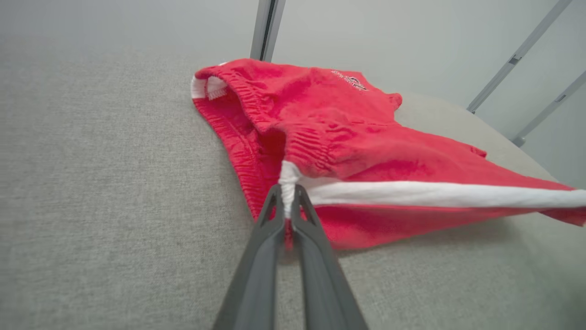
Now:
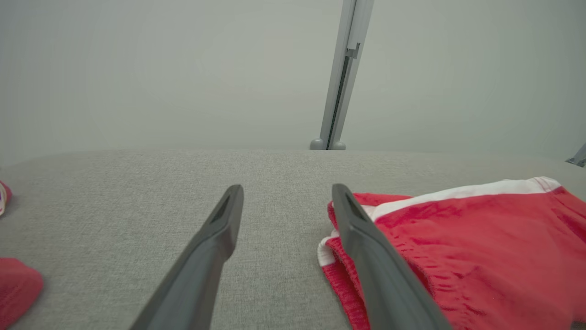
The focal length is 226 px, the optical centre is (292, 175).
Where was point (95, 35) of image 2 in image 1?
out of view
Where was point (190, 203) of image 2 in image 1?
[79, 77]
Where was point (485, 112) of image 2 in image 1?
[404, 56]
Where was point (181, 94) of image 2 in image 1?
out of view
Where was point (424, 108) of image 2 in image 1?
[352, 43]
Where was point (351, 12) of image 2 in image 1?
out of view
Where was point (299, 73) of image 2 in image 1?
out of view
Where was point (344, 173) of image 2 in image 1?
hidden
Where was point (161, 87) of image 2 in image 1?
out of view
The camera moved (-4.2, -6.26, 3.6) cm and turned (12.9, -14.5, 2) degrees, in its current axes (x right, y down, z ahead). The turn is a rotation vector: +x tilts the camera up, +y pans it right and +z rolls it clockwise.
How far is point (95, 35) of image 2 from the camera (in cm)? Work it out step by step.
Match in image 1: out of view, so can't triangulate
Depth by eye ≈ 48.2 cm
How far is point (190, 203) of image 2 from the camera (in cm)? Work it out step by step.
Match in image 1: (79, 77)
Lens distortion: too large to triangulate
Depth by eye ≈ 22.8 cm
